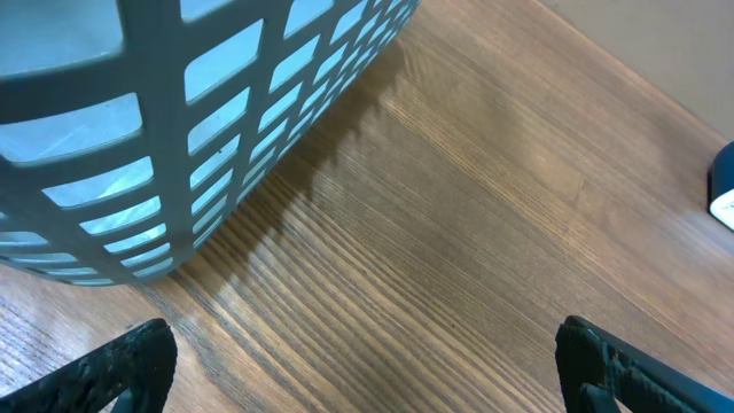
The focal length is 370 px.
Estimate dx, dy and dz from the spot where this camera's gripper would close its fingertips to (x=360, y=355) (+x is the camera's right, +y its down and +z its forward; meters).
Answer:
(-0.004, 0.056, 0.132)

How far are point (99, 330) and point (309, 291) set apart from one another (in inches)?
4.39

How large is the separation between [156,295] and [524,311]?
0.819 ft

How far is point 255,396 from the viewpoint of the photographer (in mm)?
200

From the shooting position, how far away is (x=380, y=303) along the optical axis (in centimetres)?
24.7

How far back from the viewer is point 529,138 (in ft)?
1.24

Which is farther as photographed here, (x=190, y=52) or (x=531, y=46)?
(x=531, y=46)

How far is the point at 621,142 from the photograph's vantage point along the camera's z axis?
43.1 centimetres

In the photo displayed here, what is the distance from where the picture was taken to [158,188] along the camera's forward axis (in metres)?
0.10

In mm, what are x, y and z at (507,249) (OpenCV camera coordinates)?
(113, 34, 302)

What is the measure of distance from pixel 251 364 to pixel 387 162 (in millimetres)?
177

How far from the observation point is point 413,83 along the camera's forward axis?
358 millimetres

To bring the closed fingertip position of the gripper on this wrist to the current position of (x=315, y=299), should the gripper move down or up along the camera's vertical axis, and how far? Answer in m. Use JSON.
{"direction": "down", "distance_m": 0.024}

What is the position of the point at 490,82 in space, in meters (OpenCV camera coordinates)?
(0.132, -0.136, 0.401)

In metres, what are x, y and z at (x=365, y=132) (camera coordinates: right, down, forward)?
(-0.003, -0.062, 0.310)

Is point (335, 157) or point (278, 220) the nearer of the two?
point (278, 220)

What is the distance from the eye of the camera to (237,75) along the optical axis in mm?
93

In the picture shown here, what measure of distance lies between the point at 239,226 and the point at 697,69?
61.5 cm

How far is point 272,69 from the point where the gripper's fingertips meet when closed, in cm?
8.2

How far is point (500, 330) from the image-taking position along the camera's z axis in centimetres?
26.6

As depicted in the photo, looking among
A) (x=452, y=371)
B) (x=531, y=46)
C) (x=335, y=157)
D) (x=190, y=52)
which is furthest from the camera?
(x=531, y=46)

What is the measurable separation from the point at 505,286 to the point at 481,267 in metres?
0.02

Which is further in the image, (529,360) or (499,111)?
(499,111)

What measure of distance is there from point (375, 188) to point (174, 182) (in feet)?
0.62

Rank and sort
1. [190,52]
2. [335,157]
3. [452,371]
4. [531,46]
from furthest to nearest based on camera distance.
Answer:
[531,46] → [335,157] → [452,371] → [190,52]

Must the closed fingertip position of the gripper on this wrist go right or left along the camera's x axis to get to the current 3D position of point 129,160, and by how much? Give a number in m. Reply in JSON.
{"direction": "left", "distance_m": 0.051}

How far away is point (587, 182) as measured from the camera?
0.38 metres
